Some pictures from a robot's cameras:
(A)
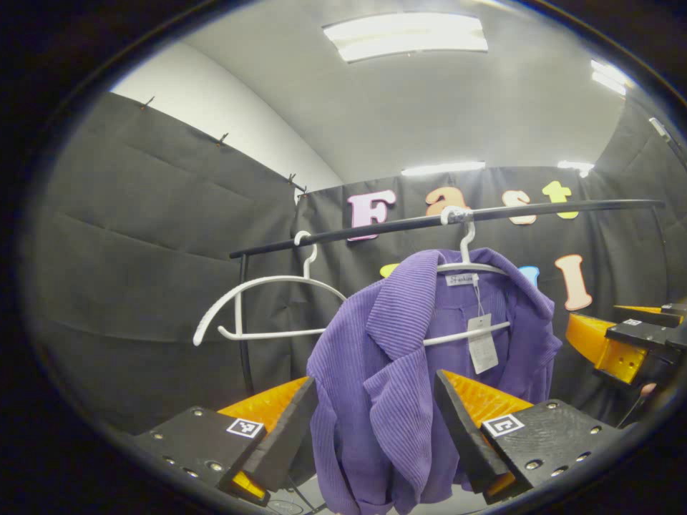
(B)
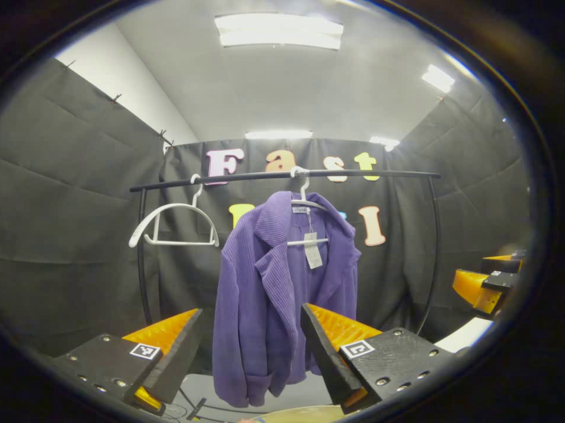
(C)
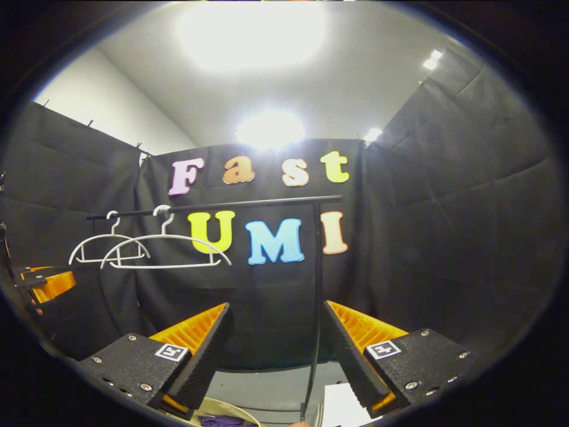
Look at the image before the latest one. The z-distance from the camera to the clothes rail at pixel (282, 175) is 44.7 centimeters.
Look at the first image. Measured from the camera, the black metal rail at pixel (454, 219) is 28.9 centimeters away.
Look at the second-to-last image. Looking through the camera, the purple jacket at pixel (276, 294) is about 26.0 centimeters away.
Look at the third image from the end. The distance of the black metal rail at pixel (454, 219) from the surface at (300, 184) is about 149.5 centimeters.
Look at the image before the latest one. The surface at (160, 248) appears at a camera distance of 94.1 centimeters.
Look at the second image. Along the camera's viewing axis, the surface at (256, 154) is 130.4 centimeters out.
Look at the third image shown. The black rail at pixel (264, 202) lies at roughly 43.2 centimeters from the camera.
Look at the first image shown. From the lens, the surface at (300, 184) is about 159.7 centimeters away.
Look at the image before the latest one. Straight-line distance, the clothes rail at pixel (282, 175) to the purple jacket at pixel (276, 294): 30.4 centimeters.
